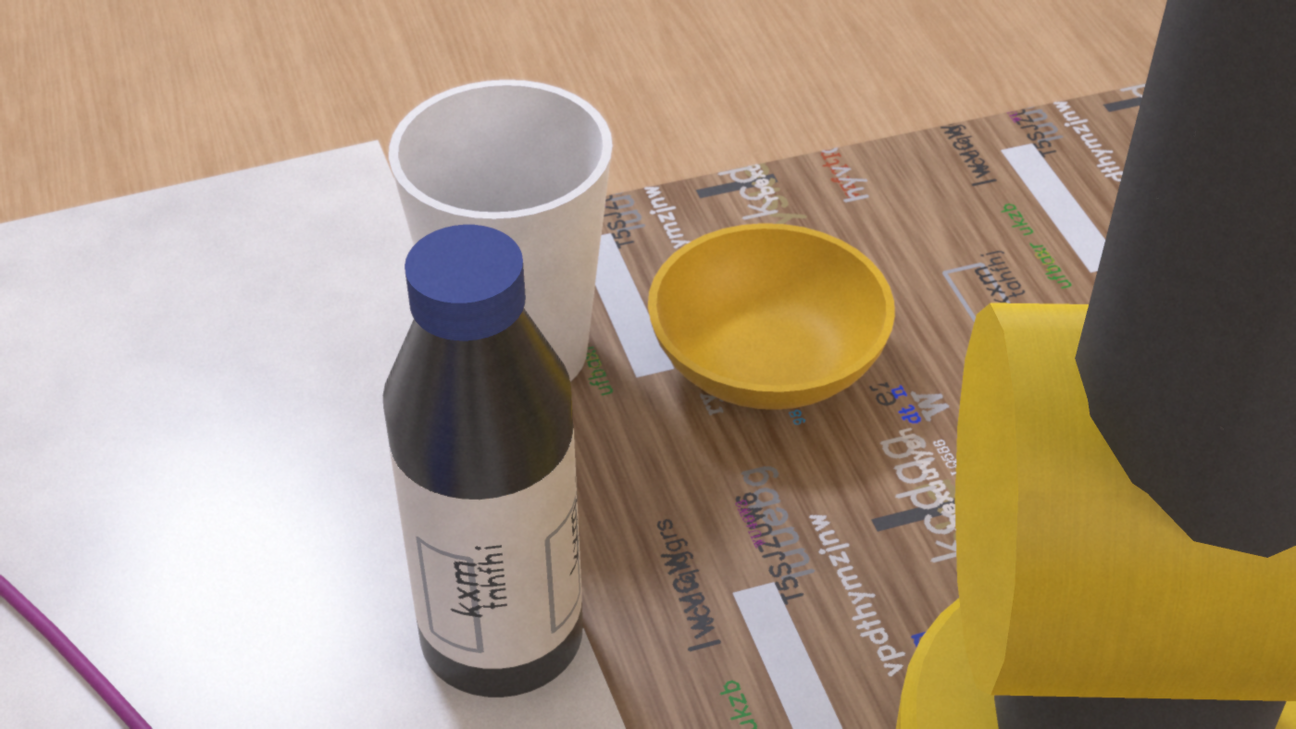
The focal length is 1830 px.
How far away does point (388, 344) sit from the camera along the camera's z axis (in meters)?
0.662

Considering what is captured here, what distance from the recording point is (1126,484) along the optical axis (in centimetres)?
39.4

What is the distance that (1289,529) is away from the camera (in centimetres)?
38.8

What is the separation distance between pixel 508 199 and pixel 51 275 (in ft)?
0.601

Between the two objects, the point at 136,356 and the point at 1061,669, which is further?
the point at 136,356

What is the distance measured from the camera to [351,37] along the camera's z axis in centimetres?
191.7

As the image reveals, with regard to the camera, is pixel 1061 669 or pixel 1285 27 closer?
pixel 1285 27

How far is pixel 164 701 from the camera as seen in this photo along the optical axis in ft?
1.813

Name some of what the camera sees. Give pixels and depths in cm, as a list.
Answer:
- bottle (484, 470): 48.1 cm
- bowl (770, 315): 66.9 cm

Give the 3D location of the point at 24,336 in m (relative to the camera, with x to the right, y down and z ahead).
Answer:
(-0.227, -0.010, 0.666)

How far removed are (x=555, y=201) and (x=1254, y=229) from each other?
281mm

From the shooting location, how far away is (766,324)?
26.21 inches

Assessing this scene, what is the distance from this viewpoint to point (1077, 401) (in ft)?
1.315

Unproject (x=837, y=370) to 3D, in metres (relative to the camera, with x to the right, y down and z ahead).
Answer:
(0.067, 0.002, 0.646)

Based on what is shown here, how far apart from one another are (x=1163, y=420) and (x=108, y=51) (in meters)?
1.699

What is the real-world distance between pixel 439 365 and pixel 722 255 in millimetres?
219

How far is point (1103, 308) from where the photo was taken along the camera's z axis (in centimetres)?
38.5

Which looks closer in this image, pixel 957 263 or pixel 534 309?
pixel 534 309
